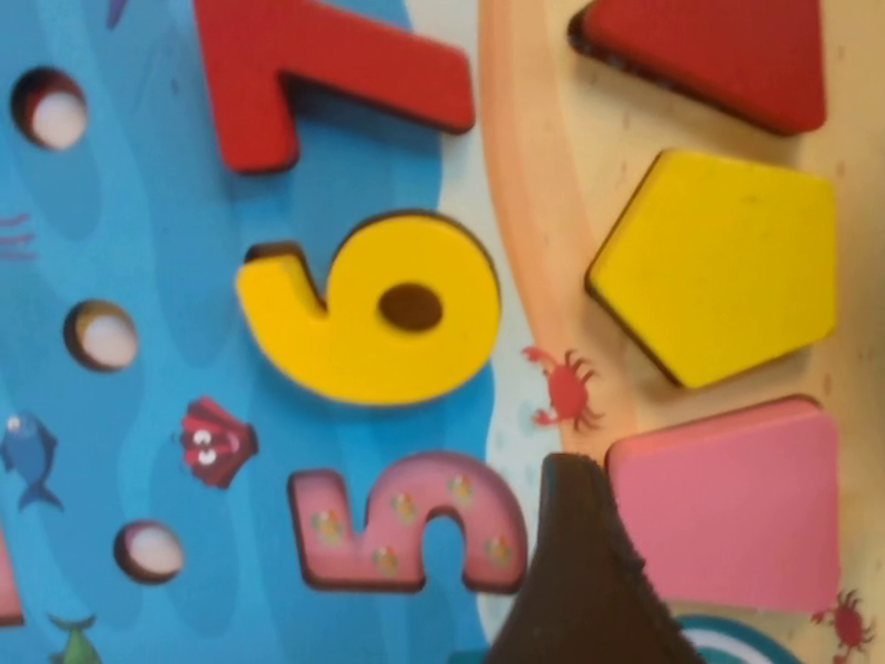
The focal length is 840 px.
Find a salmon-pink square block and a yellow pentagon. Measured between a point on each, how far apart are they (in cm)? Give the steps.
Salmon-pink square block: pixel (729, 497), depth ~ 13.0 cm
Yellow pentagon: pixel (714, 269), depth ~ 12.3 cm
Offset across the image ~ 3.5 cm
Depth offset = 13.0 - 12.3 = 0.7 cm
Distance = sqrt(offset across the image**2 + depth offset**2) = sqrt(3.5**2 + 0.7**2) = 3.6 cm
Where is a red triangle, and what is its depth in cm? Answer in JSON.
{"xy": [748, 56], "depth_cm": 11.6}
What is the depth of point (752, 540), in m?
0.13
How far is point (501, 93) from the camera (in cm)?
12.4
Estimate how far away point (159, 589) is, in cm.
14.7
